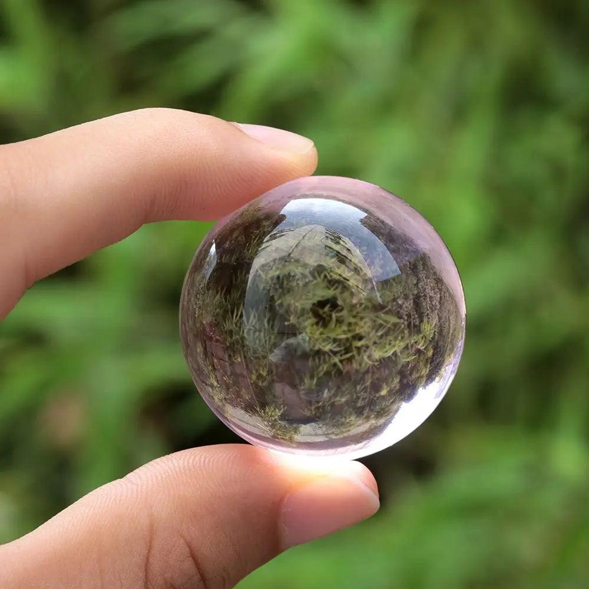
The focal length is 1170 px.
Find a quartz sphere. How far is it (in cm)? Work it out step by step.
Position in the image: (324, 317)
Edge pixels: (182, 334), (463, 301)
Size in pixels = sqrt((463 - 182)**2 + (334 - 301)**2) = 283 px
True size ~ 4.0 cm
Depth = focal length * true size / size in pixels = 1170 * 4.0 / 283 = 16.5 cm
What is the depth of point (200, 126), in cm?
19.8
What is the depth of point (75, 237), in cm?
18.6
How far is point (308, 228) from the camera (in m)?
0.164
